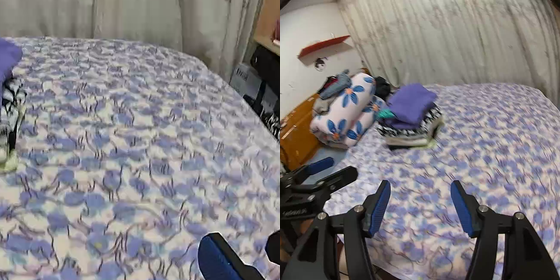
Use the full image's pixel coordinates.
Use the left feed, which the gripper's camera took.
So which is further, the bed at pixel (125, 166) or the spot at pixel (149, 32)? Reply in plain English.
As for the bed at pixel (125, 166) and the spot at pixel (149, 32), the farther away is the spot at pixel (149, 32).

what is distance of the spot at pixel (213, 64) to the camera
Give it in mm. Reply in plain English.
The spot at pixel (213, 64) lies at roughly 1474 mm from the camera.

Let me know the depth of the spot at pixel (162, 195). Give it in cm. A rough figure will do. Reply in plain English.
The spot at pixel (162, 195) appears at a camera distance of 60 cm.

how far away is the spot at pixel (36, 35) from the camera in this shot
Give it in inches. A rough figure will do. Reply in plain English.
The spot at pixel (36, 35) is at a depth of 53 in.

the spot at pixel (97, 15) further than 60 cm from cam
yes

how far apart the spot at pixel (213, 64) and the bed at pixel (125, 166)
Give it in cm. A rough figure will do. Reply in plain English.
The spot at pixel (213, 64) and the bed at pixel (125, 166) sit about 106 cm from each other.

